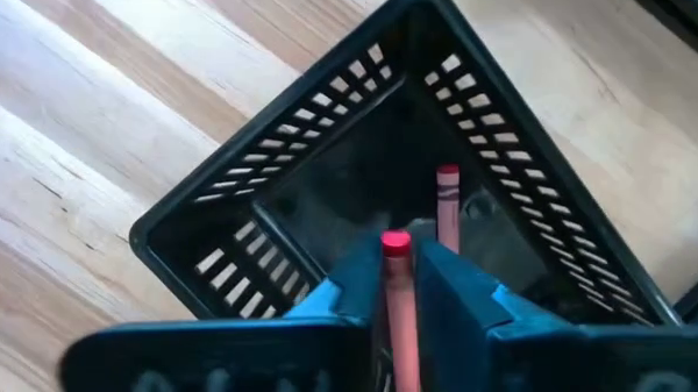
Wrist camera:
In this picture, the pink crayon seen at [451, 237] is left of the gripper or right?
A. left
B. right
B
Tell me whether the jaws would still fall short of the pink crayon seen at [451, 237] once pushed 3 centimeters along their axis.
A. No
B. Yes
B
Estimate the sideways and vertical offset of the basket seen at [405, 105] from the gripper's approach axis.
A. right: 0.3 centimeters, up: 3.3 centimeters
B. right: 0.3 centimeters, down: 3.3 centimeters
A
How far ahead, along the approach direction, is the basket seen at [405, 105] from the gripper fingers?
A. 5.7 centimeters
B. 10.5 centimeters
A
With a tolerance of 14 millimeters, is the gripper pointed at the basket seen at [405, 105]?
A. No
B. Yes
A
